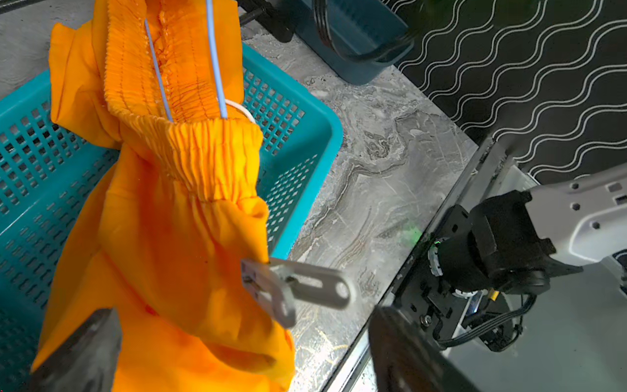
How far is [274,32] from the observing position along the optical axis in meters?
0.547

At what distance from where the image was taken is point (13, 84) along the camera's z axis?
31.6cm

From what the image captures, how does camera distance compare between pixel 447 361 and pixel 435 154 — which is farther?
pixel 435 154

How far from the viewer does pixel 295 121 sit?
1.300ft

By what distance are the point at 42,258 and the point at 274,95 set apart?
0.945ft

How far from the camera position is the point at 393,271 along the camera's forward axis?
47.1 centimetres

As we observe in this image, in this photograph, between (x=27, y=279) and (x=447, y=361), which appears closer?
(x=447, y=361)

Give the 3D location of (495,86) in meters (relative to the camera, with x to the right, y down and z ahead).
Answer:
(0.316, -0.188, 0.641)

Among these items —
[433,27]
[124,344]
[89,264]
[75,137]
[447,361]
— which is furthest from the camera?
[433,27]

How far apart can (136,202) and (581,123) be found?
683 millimetres

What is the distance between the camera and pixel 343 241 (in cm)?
45.3

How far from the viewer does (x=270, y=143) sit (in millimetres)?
421

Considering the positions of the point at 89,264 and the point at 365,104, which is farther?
the point at 365,104

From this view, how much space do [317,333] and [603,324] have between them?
45.7 cm

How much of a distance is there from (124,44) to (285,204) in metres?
0.200

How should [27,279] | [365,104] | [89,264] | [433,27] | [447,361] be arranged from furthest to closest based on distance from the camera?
[433,27] → [365,104] → [27,279] → [89,264] → [447,361]

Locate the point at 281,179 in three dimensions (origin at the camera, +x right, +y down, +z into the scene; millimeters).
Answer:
(-41, -21, 404)

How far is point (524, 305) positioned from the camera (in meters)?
0.445

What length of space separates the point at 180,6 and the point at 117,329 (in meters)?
0.240

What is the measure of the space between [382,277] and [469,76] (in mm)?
413

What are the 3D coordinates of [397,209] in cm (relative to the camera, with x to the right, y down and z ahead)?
(11.5, 1.3, 51.8)

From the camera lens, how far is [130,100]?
0.705ft

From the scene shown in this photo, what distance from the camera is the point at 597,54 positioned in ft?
1.779
